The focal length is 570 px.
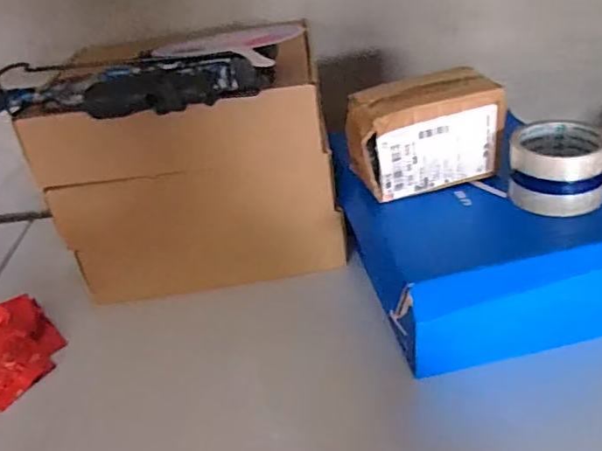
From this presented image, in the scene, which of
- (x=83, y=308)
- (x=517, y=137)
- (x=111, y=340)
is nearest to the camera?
(x=517, y=137)

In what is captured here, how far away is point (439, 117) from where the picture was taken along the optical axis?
0.562 m

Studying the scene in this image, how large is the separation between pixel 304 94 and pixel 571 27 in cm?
49.1

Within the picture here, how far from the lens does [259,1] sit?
0.822 metres

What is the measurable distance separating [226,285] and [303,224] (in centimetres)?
13.1

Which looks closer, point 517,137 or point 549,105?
point 517,137

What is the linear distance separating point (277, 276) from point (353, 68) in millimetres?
324

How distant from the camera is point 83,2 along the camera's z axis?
79.3 centimetres

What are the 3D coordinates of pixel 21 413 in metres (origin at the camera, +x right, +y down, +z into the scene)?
(-0.285, 0.192, 0.583)

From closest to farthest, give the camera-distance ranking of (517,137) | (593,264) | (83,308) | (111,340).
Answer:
(593,264), (517,137), (111,340), (83,308)

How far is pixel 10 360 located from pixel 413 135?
492 millimetres

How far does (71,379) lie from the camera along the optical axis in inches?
24.06

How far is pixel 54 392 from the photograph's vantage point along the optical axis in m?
0.600

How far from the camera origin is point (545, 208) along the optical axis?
0.548 meters

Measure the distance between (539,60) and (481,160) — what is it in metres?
0.352

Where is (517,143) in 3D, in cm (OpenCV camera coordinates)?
(20.9, -7.9, 54.7)

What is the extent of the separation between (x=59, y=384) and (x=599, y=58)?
0.859 metres

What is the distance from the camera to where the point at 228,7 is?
82.8 cm

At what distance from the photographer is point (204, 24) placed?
83.9 centimetres

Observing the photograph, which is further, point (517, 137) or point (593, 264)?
point (517, 137)

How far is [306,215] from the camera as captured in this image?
2.201 feet

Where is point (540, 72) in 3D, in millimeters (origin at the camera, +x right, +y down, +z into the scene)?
(363, -233, 861)

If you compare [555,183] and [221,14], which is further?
[221,14]
